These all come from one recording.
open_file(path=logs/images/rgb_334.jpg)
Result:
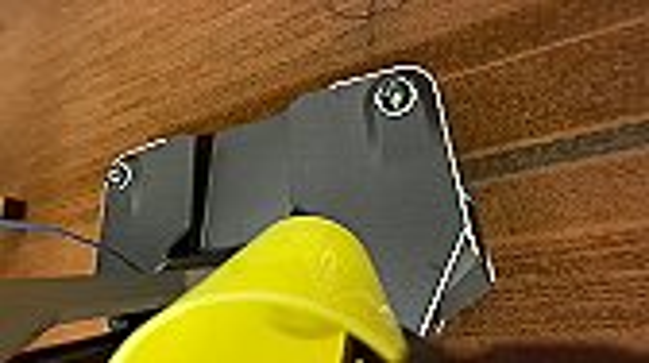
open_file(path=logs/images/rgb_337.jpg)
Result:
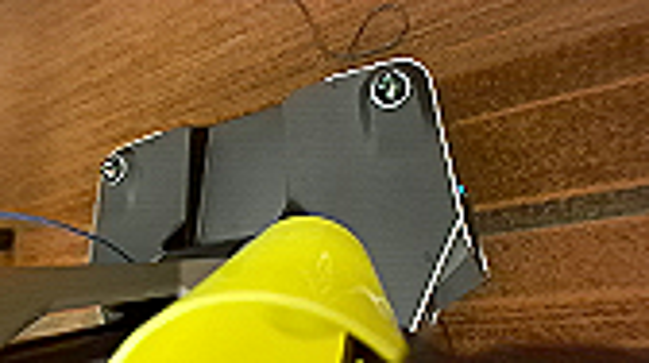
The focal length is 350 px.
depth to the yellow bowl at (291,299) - 9.3 cm
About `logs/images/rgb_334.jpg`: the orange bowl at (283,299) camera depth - 9.5 cm
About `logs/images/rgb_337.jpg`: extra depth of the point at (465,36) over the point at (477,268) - 19.3 cm
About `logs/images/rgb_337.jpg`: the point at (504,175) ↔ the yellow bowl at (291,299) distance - 55.5 cm
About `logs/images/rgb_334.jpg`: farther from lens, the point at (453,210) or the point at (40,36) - the point at (40,36)
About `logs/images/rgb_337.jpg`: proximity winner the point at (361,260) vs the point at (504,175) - the point at (361,260)
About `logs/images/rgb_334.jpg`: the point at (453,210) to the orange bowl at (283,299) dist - 36.8 cm
